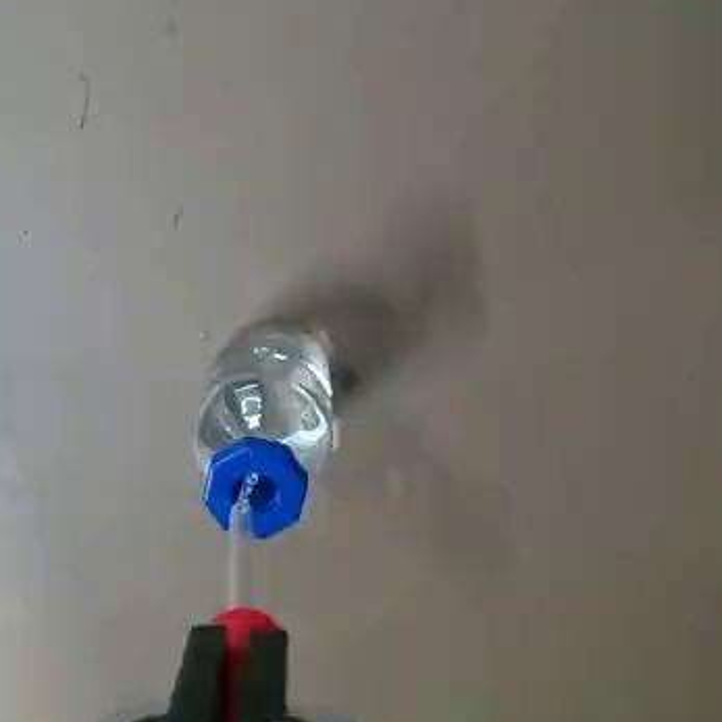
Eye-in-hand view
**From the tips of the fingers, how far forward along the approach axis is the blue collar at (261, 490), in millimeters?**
125 millimeters

